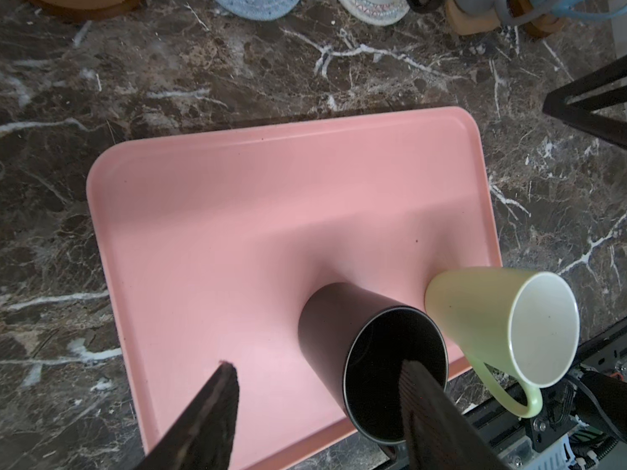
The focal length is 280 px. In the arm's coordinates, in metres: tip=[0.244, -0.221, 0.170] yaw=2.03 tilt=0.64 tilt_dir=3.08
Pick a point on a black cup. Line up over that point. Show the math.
Black cup: pixel (382, 331)
Where the gripper would land: (251, 298)
Error right in the image ≈ 0.117 m
Error up in the image ≈ -0.032 m
Image right, in the arm's axes = (cos(yaw), sin(yaw)) = (cos(2.03), sin(2.03)) = (-0.443, 0.896)
Image up, in the arm's axes = (-sin(yaw), cos(yaw)) = (-0.896, -0.443)
Move = error right · image right + error up · image up = 0.117 · (-0.443, 0.896) + (-0.032) · (-0.896, -0.443) = (-0.023, 0.119) m
New position = tip + move = (0.244, -0.221) + (-0.023, 0.119) = (0.221, -0.102) m
Distance to move = √((-0.023)² + 0.119²) = 0.121 m
Lined up to begin with (within 0.02 m)? 0.121 ≥ 0.02, so no
